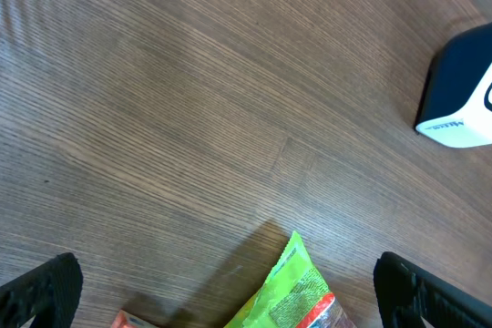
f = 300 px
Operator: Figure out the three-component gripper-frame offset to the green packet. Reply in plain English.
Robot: I'd say 2.3 inches to the right, 5.8 inches down and 4.2 inches forward.
